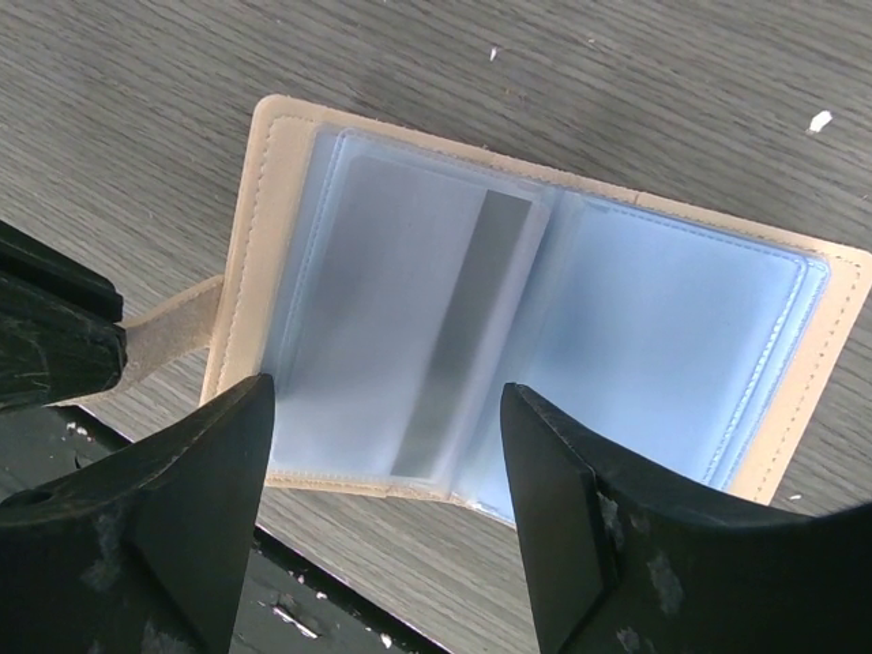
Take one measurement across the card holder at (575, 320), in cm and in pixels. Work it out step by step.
Actual size ~ 15.2 cm
Edge pixels: (223, 276), (803, 431)
Size in the image = sqrt((803 - 223)**2 + (431 - 276)**2) = 600 px
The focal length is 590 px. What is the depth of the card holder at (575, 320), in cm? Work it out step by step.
Depth = focal length * actual size / size in the image = 590 * 15.2 / 600 = 14.9 cm
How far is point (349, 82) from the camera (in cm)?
16.9
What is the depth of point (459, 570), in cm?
19.2
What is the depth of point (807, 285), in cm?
14.3
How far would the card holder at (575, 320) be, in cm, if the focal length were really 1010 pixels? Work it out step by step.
Depth = focal length * actual size / size in the image = 1010 * 15.2 / 600 = 25.6 cm
